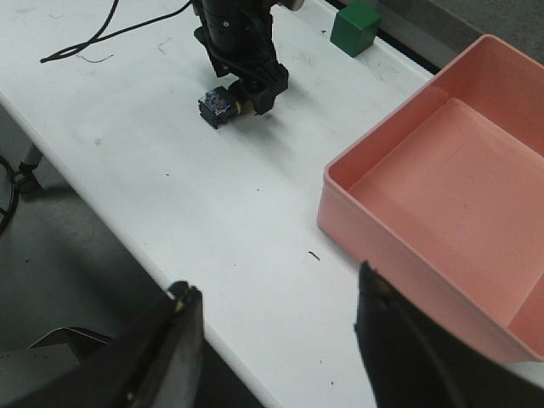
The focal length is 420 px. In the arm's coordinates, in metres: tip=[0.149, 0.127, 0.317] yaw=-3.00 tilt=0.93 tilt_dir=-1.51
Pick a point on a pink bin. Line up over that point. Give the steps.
Pink bin: pixel (433, 199)
Where the gripper would land: below the image
Offset right in the image ≈ 0.220 m
Offset up in the image ≈ 0.227 m
Image right, in the arm's axes = (cos(yaw), sin(yaw)) = (cos(-3.00), sin(-3.00)) = (-0.990, -0.141)
Image up, in the arm's axes = (-sin(yaw), cos(yaw)) = (0.141, -0.990)
Move = offset right × image right + offset up × image up = 0.220 × (-0.990, -0.141) + 0.227 × (0.141, -0.990) = (-0.186, -0.256) m
Goal = tip + move = (0.149, 0.127) + (-0.186, -0.256) = (-0.037, -0.129) m
Distance to move = √((-0.186)² + (-0.256)²) = 0.316 m
Lined up before the move (within 0.02 m)? 0.316 ≥ 0.02, so no
